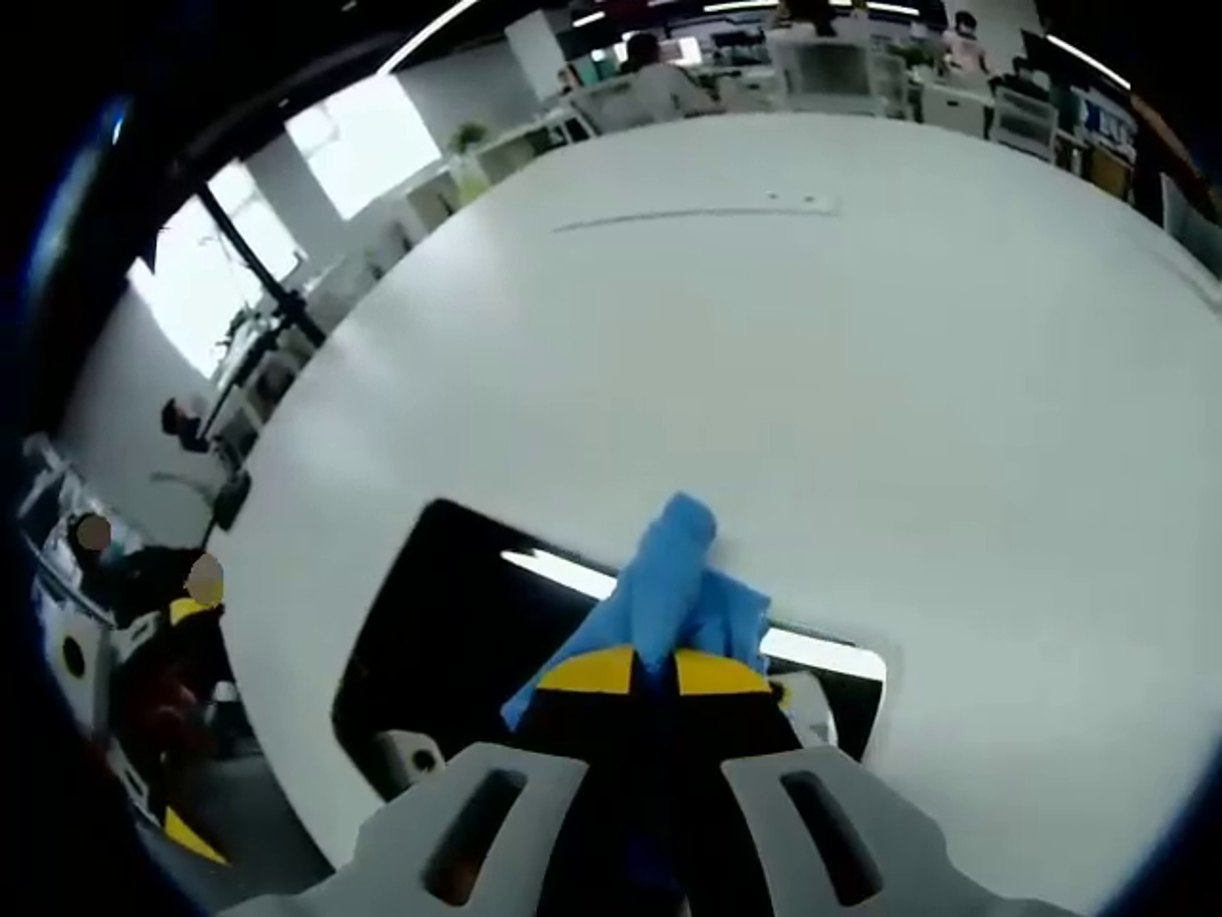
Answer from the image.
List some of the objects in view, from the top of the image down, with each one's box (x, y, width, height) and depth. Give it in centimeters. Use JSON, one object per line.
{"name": "green potted plant", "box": [449, 122, 40, 82], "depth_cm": 278.2}
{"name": "black tablet", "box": [332, 499, 550, 298], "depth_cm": 16.4}

